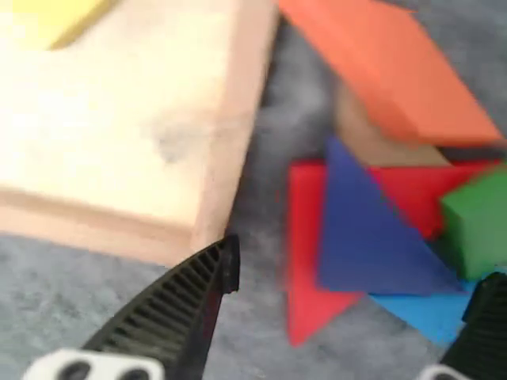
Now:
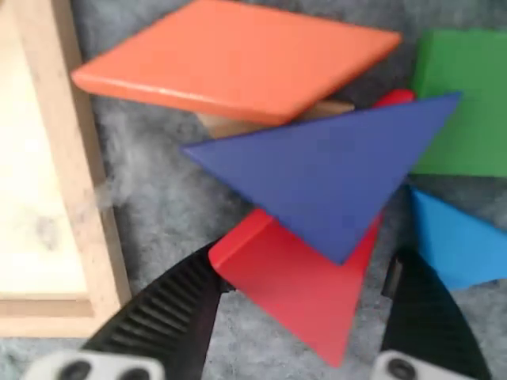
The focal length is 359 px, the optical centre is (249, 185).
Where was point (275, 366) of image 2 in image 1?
[264, 349]
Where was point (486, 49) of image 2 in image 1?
out of view
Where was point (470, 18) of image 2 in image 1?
out of view
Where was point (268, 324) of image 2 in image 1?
[281, 305]
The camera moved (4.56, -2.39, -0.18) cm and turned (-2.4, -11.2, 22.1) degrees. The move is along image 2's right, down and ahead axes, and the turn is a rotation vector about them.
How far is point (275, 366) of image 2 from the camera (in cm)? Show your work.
Match in image 1: (264, 349)
Lens distortion: small
With the camera's turn undone = (264, 349) rotated by (2.4, 11.2, -22.1) degrees = (394, 307)
Shift in x = 394 - 275 = 119 px
Pixels from centre = 394 - 249 = 145 px
Depth = (focal length × move right - pixels from centre × move ahead) / shift = (359 × 4.56 - 145 × (-0.18)) / 119 = (1637.04 - (-26.1)) / 119 = 1663.14 / 119 = 14.0 cm
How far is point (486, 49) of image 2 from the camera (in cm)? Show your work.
Match in image 1: out of view, so can't triangulate
Estimated depth ≈ 8.2 cm
